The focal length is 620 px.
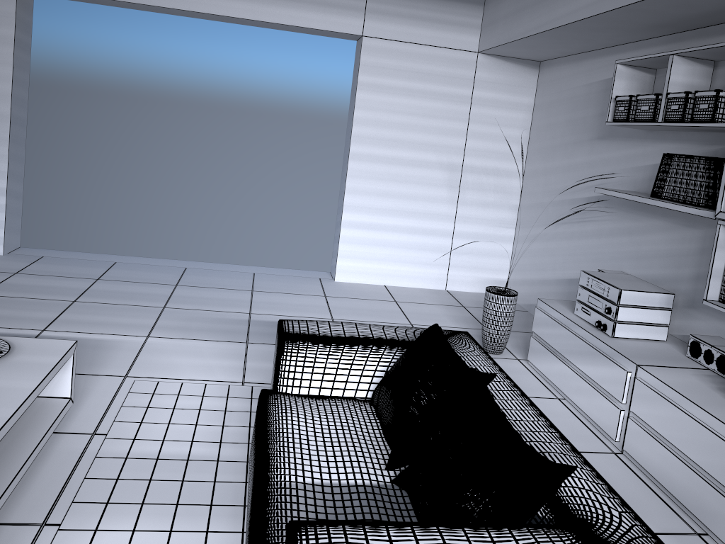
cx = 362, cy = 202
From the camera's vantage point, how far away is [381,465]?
2.10 meters

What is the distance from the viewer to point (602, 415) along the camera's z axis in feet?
10.5

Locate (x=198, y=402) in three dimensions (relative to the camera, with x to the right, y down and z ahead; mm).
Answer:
(-800, 976, 3046)

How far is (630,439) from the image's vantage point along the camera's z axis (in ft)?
9.70

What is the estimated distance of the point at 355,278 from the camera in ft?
18.9

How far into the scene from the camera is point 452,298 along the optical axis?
5.63 meters

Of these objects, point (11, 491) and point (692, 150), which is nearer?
point (11, 491)

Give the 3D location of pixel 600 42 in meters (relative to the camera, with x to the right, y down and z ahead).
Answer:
(1.69, -1.14, 4.44)

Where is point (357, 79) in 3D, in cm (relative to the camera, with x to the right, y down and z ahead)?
(-5, -109, 555)

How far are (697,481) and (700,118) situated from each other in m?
1.70

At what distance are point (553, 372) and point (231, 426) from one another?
6.46 feet

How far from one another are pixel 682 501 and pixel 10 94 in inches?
211

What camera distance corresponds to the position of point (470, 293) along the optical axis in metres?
5.90

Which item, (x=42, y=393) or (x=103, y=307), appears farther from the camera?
(x=103, y=307)

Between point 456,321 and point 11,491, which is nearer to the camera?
point 11,491

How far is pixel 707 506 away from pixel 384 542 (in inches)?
69.5

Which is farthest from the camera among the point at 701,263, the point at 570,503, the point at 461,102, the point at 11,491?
the point at 461,102

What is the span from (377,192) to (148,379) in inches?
115

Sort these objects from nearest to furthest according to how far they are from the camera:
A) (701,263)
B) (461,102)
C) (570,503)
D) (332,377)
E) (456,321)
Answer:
(570,503) → (332,377) → (701,263) → (456,321) → (461,102)

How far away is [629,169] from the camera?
419 cm

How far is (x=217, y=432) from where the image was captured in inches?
110

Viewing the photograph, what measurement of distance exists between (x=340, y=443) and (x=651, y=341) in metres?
2.07

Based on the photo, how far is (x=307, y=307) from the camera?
4848 millimetres
